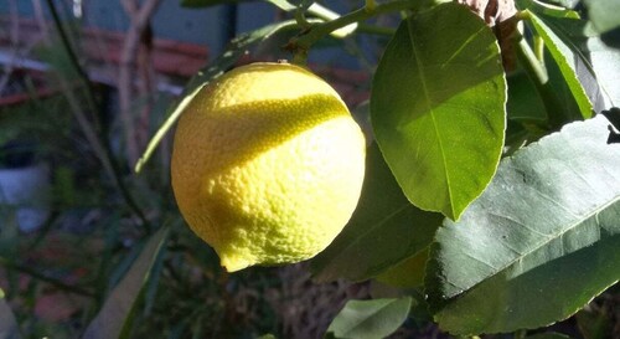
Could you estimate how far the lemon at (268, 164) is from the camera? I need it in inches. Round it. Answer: 16
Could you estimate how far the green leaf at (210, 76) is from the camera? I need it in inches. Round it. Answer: 19
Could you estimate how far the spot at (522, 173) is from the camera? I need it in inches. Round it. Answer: 17
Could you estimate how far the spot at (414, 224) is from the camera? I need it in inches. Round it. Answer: 18
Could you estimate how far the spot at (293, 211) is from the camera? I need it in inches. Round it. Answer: 16
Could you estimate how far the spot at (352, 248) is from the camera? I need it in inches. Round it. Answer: 18
